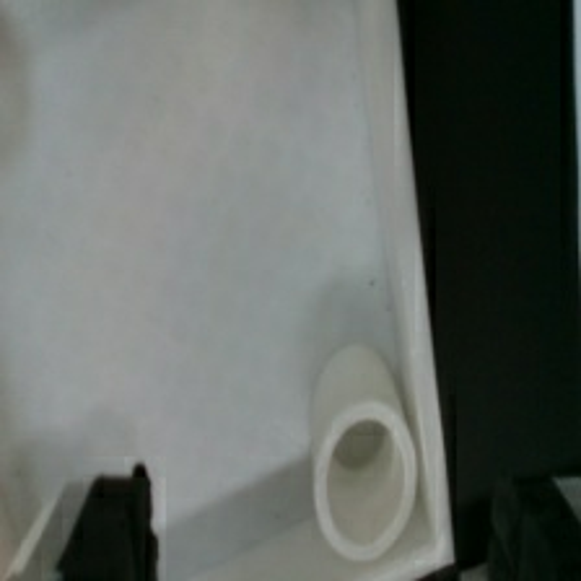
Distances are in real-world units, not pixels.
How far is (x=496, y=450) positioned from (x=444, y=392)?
27mm

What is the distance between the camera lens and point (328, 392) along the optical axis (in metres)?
0.15

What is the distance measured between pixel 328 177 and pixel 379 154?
19 mm

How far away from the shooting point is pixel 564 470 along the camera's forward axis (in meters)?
0.17

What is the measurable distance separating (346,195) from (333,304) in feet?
0.08

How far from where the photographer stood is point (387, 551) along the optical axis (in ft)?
0.53

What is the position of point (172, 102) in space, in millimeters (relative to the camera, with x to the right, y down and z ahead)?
(-42, -35, 140)

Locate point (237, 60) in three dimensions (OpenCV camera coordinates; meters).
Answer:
(-0.019, -0.043, 0.139)

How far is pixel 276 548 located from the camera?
16.8cm

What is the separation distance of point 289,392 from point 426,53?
8.5cm

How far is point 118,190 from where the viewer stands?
144 mm

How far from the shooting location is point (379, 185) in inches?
5.80

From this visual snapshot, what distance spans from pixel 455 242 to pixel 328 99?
57mm

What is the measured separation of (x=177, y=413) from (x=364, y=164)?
8.8cm

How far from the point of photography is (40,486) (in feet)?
0.53

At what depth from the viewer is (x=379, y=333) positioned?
0.16 m

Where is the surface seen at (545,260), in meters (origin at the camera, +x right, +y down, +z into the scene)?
(0.096, -0.005, 0.157)

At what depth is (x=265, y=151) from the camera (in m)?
0.14
